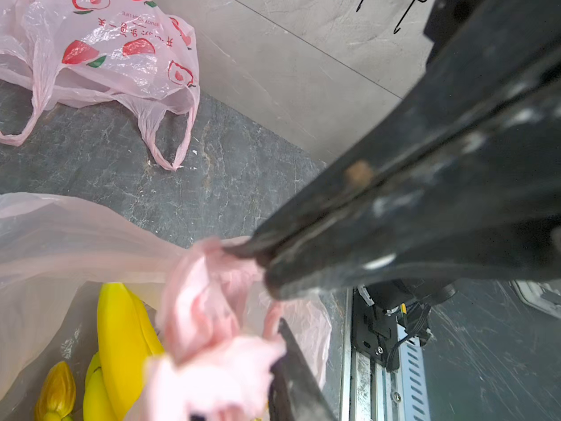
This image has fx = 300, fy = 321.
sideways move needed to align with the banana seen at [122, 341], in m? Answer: 0.093 m left.
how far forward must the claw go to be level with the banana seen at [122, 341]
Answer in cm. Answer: 9.2 cm.
